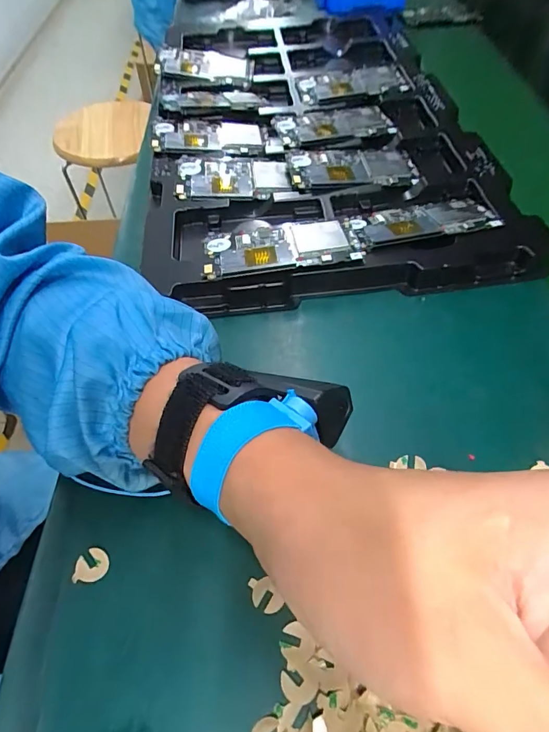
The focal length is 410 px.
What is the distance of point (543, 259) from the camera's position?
33.0 centimetres

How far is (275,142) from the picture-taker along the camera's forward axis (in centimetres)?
45.2

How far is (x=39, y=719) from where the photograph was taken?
18.9 centimetres

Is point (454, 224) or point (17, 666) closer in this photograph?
point (17, 666)

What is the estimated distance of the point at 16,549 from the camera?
0.342m

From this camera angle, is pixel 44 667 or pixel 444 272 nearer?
pixel 44 667

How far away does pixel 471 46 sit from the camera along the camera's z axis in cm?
66.1

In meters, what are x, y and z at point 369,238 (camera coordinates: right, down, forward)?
(0.078, -0.103, 0.340)

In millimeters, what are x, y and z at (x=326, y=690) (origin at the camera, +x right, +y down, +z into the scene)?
(24, 151, 186)

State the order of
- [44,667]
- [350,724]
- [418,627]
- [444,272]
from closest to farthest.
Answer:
[418,627]
[350,724]
[44,667]
[444,272]

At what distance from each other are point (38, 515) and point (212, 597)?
0.234 metres

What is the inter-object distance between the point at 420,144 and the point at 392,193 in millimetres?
85

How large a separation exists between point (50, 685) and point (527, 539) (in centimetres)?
22.6

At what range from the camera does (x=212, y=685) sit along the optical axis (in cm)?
19.4

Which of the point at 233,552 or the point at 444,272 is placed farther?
the point at 444,272

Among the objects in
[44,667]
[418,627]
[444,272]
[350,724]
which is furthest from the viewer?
[444,272]

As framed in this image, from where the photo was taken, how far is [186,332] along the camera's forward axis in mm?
225

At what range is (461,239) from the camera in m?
0.333

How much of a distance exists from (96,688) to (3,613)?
6.95 inches

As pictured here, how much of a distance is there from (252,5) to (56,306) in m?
0.667

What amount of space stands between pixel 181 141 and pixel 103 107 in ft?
2.797

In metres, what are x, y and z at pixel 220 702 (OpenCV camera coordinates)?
(-0.026, 0.159, 0.189)

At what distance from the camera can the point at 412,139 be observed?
0.431 m
